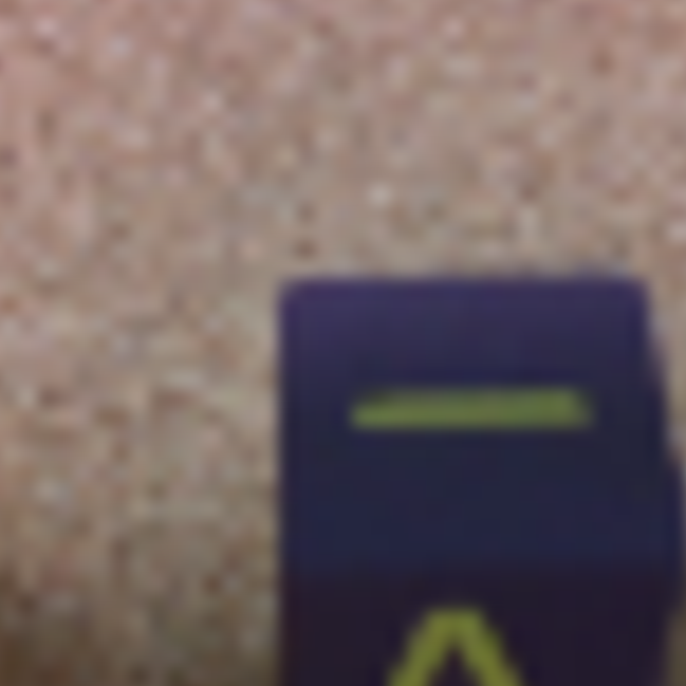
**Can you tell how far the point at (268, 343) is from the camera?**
24.1 cm

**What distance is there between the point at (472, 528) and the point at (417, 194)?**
10.4 cm

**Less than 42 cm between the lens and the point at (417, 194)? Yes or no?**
Yes

